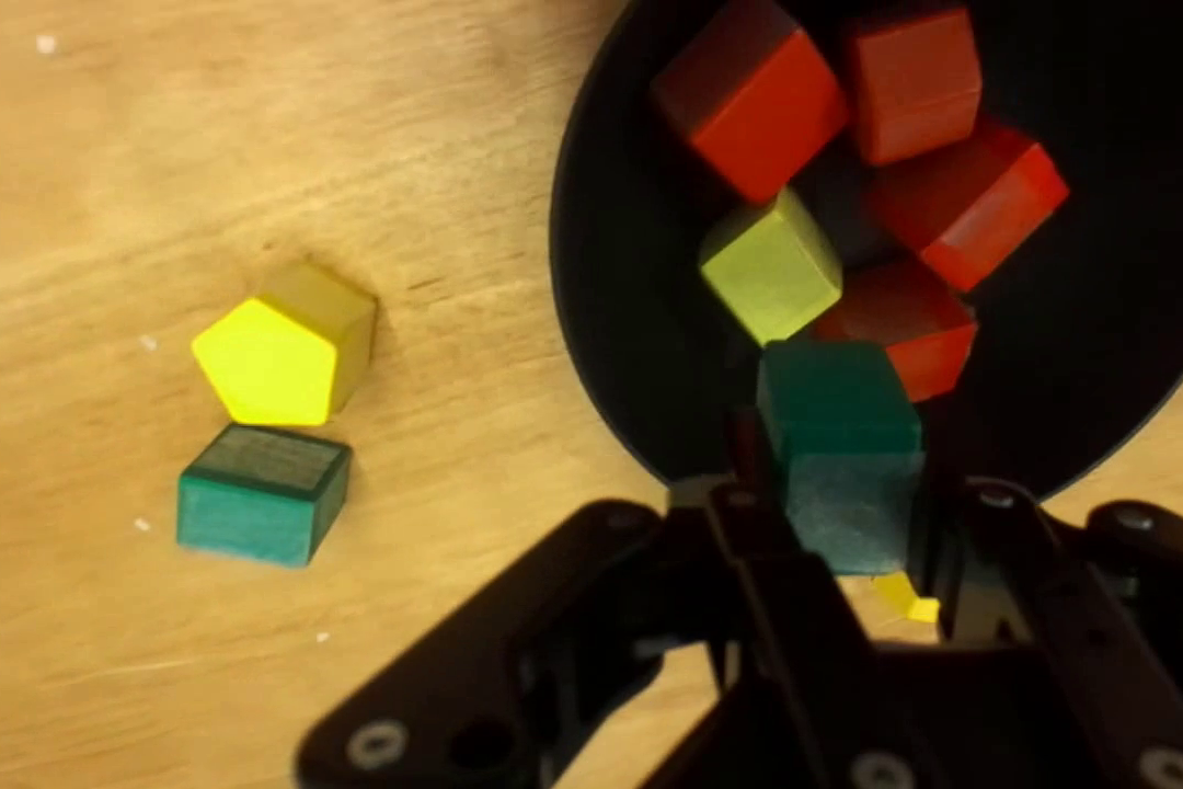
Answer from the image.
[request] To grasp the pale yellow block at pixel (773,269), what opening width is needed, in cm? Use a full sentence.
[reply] The estimated width of the pale yellow block at pixel (773,269) is 3.7 centimetres.
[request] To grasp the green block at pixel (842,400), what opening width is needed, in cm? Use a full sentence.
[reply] The estimated width of the green block at pixel (842,400) is 2.6 centimetres.
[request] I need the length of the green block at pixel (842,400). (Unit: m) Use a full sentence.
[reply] At its longest, the green block at pixel (842,400) measures roughly 0.049 metres.
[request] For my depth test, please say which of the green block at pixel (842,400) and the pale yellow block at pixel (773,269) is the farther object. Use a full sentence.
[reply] As for the green block at pixel (842,400) and the pale yellow block at pixel (773,269), the farther away is the pale yellow block.
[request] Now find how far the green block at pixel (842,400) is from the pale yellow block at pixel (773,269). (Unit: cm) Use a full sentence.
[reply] The pale yellow block at pixel (773,269) and the green block at pixel (842,400) are 8.5 centimetres apart.
